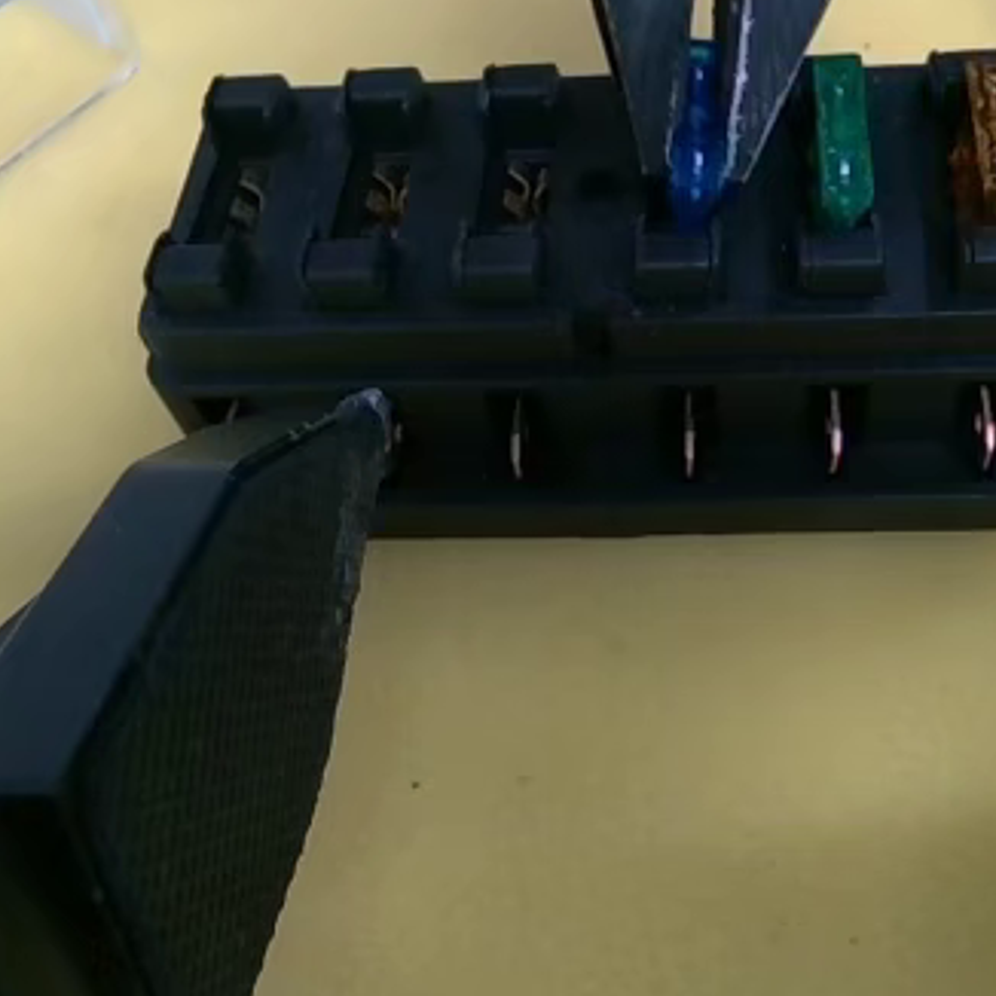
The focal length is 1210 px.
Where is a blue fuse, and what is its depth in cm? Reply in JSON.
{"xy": [695, 184], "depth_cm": 11.2}
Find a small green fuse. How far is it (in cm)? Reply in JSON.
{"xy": [844, 169], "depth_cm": 11.2}
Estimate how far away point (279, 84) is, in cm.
12.8
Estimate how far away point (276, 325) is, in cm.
11.3
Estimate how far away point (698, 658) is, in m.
0.117
